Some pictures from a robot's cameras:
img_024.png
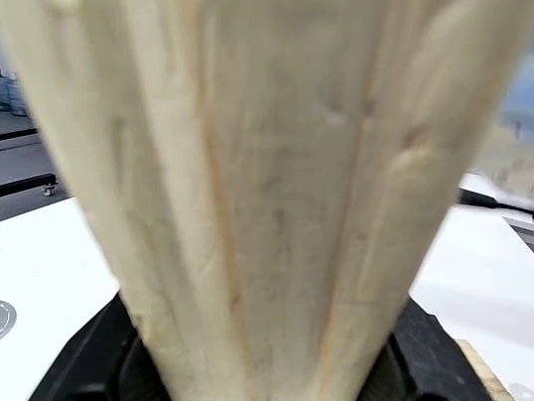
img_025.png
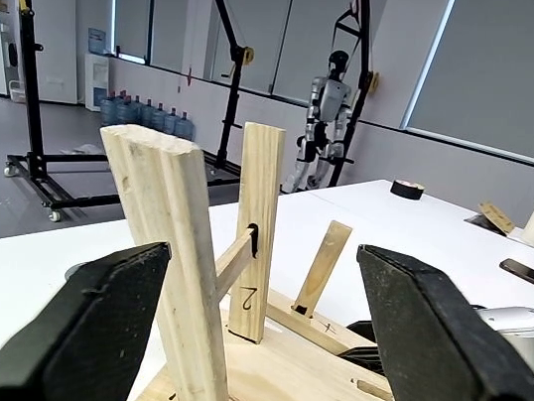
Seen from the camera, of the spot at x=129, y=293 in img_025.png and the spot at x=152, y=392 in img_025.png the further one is the spot at x=152, y=392 in img_025.png.
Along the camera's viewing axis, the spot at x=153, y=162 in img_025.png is twelve centimetres out.
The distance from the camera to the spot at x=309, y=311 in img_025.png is thirty-four centimetres.
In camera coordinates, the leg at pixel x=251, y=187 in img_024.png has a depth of six centimetres.
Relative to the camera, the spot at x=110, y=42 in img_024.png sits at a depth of six centimetres.
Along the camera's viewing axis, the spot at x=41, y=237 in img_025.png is forty-three centimetres out.
